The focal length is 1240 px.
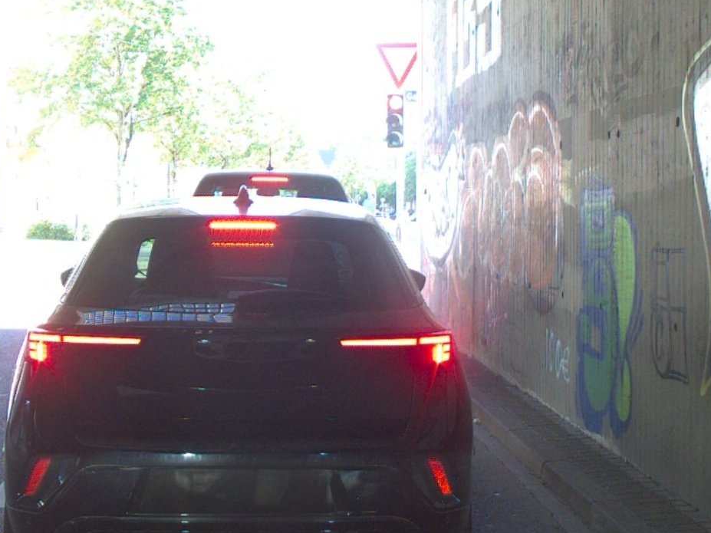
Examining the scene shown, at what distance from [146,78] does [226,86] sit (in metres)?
21.1

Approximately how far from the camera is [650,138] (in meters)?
6.89

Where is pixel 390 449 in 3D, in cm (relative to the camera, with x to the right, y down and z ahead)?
(12, 58, 420)

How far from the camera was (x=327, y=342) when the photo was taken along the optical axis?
4302 mm

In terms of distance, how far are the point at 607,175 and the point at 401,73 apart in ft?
39.8

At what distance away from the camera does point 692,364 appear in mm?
6374

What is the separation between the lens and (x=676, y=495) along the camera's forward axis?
6.37 meters

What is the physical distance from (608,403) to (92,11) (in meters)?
47.9

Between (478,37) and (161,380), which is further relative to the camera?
(478,37)

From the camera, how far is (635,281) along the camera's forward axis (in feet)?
23.8

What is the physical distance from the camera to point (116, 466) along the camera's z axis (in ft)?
14.3

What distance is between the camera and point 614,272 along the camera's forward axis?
7.61 metres

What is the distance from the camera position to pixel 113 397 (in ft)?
14.0

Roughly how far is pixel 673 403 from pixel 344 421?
2815 mm

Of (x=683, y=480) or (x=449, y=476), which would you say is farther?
(x=683, y=480)

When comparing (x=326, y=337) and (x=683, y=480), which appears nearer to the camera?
(x=326, y=337)

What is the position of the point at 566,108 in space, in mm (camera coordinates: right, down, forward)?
(1482, -1062, 8744)

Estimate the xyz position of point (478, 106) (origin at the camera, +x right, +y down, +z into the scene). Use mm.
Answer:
(1191, -1477, 11998)

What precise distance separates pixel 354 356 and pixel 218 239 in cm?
74

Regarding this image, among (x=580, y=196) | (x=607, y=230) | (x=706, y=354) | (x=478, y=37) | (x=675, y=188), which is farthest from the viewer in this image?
(x=478, y=37)

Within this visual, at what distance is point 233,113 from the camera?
68412 millimetres

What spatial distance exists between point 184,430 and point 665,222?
343 centimetres

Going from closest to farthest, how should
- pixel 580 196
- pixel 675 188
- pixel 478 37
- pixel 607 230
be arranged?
pixel 675 188, pixel 607 230, pixel 580 196, pixel 478 37
